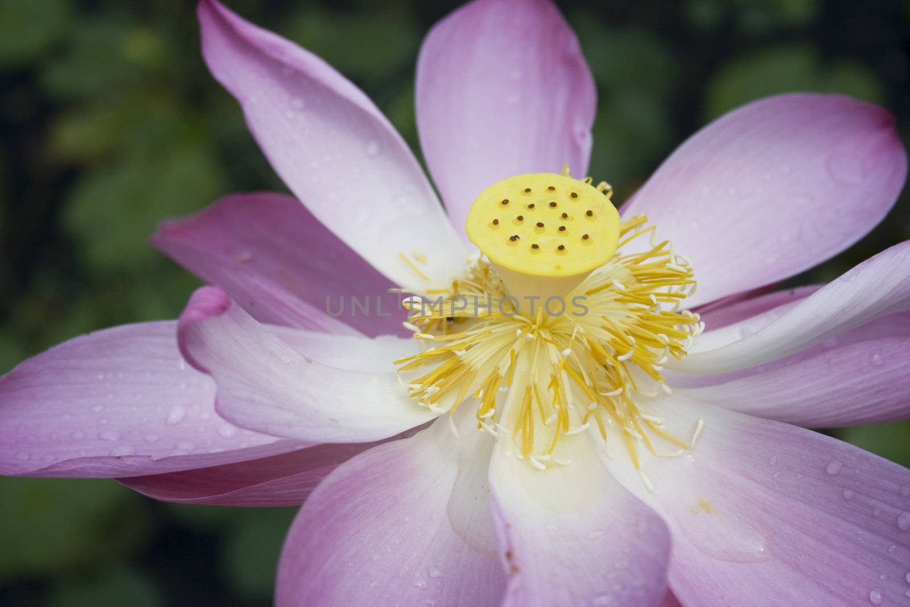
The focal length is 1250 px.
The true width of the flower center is six centimetres.
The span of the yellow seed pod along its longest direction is three centimetres.
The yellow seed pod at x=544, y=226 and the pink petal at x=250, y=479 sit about eight centimetres from each other.
